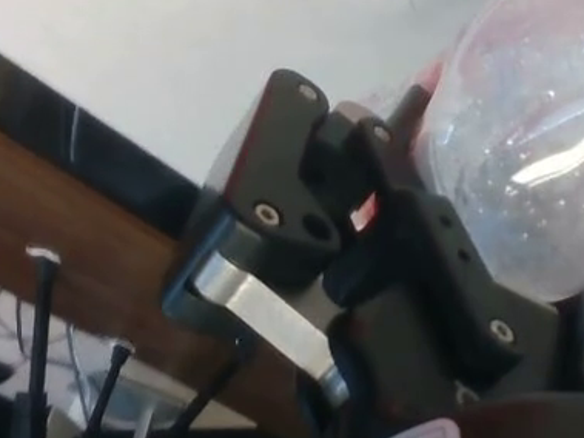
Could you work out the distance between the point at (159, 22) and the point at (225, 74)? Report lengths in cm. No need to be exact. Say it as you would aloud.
five centimetres
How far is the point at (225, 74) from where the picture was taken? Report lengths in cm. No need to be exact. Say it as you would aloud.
sixty-two centimetres
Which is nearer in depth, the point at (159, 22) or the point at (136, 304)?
the point at (159, 22)
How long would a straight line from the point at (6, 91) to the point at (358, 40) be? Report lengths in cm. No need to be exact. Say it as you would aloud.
forty-four centimetres
